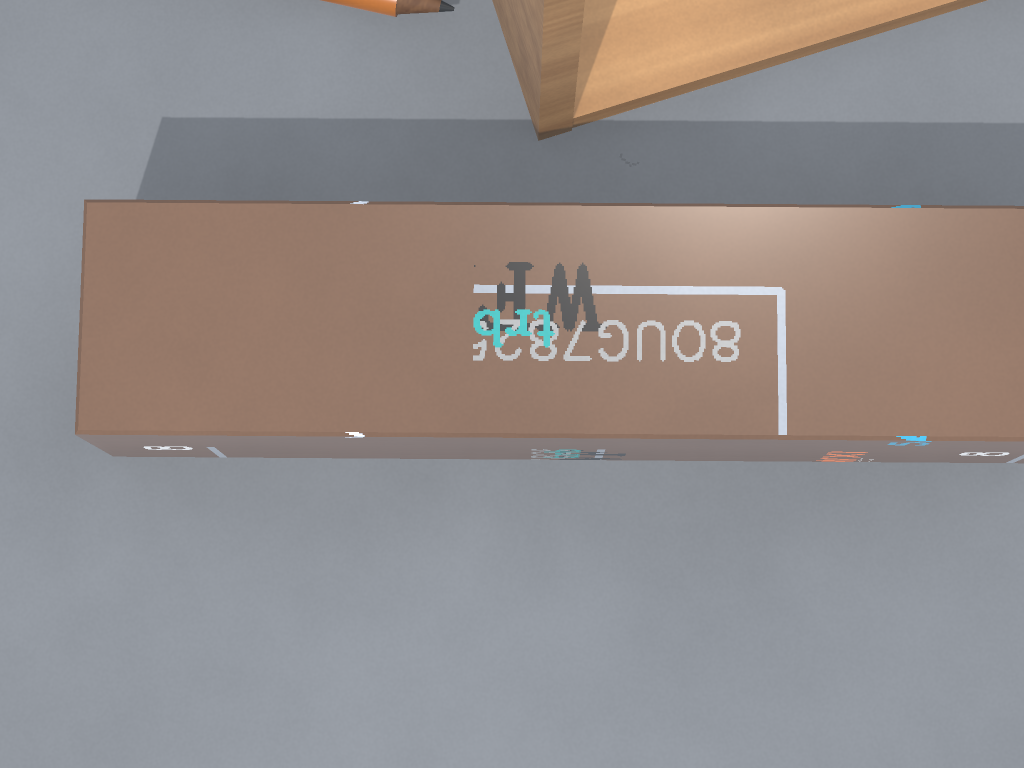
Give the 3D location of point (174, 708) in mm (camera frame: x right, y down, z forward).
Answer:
(-71, 68, 420)

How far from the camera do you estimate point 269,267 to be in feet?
1.292

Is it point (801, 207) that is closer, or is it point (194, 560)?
point (801, 207)

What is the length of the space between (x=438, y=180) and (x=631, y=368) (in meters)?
0.073

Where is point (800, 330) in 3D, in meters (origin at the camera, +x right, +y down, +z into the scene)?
(0.056, -0.010, 0.392)

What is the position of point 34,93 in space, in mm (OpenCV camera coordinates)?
(-105, -64, 440)

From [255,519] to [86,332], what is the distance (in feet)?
0.194

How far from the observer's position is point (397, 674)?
0.421 m

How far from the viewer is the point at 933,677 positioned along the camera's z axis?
0.421 m

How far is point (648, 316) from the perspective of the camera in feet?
1.287

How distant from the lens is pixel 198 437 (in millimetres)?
393

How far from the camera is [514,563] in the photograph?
425 millimetres

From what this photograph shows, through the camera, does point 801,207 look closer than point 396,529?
Yes

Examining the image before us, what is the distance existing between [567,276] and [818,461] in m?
0.074

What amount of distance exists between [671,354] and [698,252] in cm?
2.1

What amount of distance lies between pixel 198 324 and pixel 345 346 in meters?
0.029

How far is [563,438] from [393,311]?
4.2 cm

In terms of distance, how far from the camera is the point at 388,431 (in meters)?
0.389

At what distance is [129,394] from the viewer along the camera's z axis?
0.390 m

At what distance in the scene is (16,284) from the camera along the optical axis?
0.434m
